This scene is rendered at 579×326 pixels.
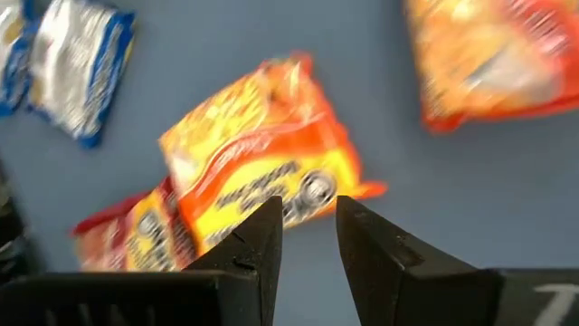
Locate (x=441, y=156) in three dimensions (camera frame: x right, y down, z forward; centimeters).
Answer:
(9.3, -0.4, 17.9)

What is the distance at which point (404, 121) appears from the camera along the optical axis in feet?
0.62

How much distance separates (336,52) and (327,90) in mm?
26

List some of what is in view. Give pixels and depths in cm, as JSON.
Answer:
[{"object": "orange packet", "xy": [262, 173], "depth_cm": 19.4}]

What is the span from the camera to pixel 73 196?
0.31 metres

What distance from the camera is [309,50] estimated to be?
8.45 inches

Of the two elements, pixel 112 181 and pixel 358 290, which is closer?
pixel 358 290

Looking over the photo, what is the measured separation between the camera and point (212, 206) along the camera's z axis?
208 mm

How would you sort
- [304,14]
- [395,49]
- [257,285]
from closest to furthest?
[257,285]
[395,49]
[304,14]

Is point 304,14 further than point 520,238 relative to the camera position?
Yes

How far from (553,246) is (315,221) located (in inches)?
5.28

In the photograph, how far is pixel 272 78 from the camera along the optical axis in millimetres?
192

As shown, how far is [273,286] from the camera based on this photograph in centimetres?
8.3

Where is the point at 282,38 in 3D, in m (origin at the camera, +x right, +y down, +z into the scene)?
(-0.004, -0.094, 0.224)

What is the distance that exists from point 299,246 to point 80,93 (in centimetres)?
25.3

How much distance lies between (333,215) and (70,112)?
27.6 centimetres

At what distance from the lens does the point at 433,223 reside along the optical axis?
0.590 ft

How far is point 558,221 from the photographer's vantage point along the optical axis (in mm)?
157
